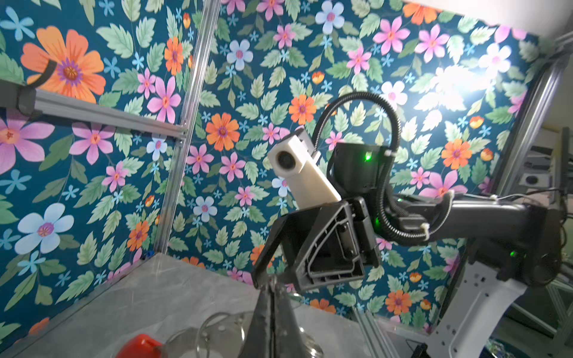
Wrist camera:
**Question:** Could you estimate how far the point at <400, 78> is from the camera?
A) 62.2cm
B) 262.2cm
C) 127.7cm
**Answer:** A

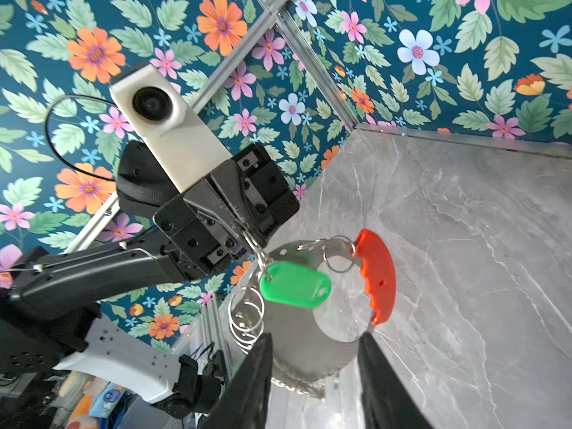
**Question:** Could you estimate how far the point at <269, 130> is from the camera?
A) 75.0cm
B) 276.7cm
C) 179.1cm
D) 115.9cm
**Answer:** A

